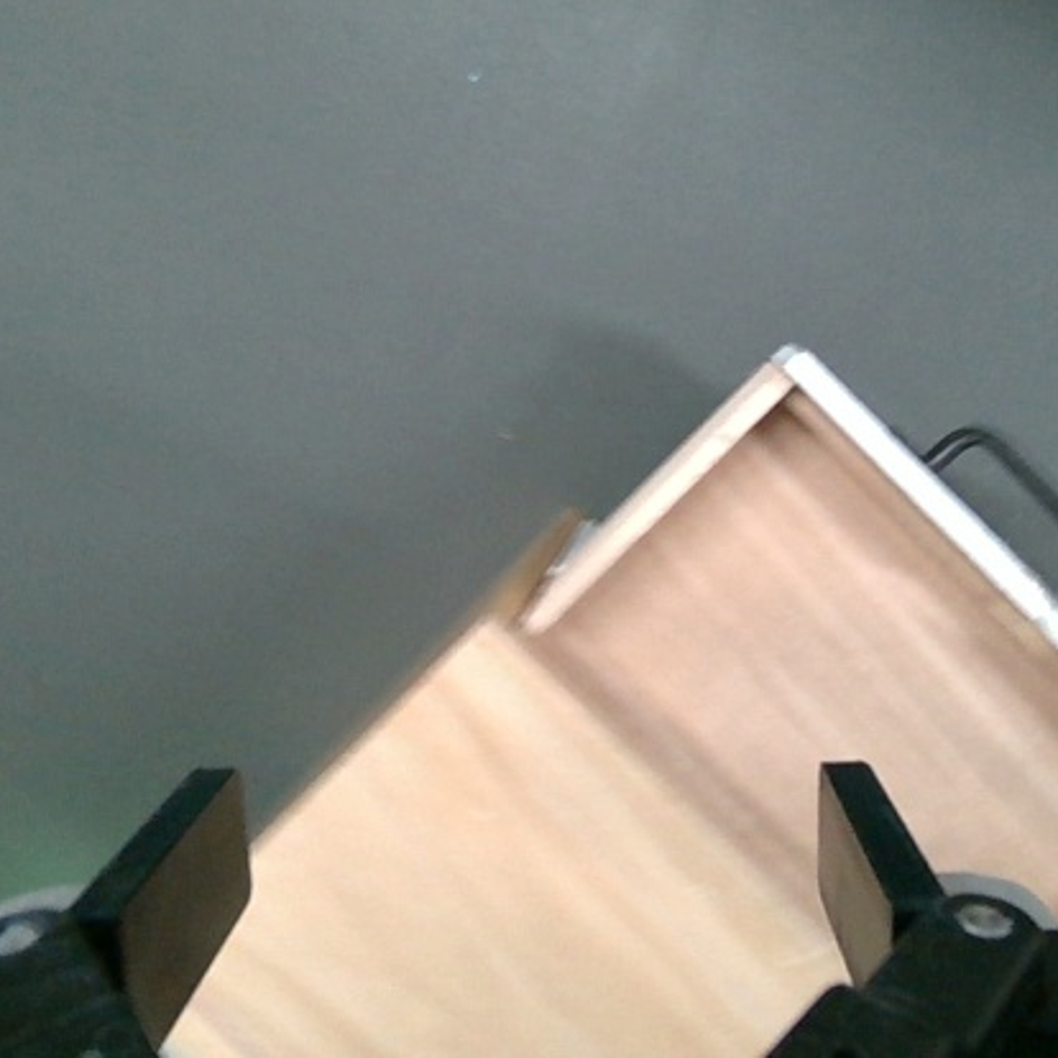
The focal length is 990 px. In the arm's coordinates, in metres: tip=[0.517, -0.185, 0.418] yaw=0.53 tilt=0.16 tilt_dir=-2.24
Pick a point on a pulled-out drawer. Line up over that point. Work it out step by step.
Pulled-out drawer: pixel (900, 650)
Going straight down, the gripper lands at: (662, 518)
Offset right in the picture ≈ 0.107 m
Offset up in the picture ≈ -0.073 m
Picture right, in the arm's axes = (cos(yaw), sin(yaw)) = (cos(0.53), sin(0.53)) = (0.863, 0.506)
Picture up, in the arm's axes = (-sin(yaw), cos(yaw)) = (-0.506, 0.863)
Move = offset right · picture right + offset up · picture up = 0.107 · (0.863, 0.506) + (-0.073) · (-0.506, 0.863) = (0.129, -0.009) m
New position = tip + move = (0.517, -0.185) + (0.129, -0.009) = (0.646, -0.194) m
Length of the move = √(0.129² + (-0.009)²) = 0.129 m
Already lined up (within 0.02 m)? 0.129 ≥ 0.02, so no
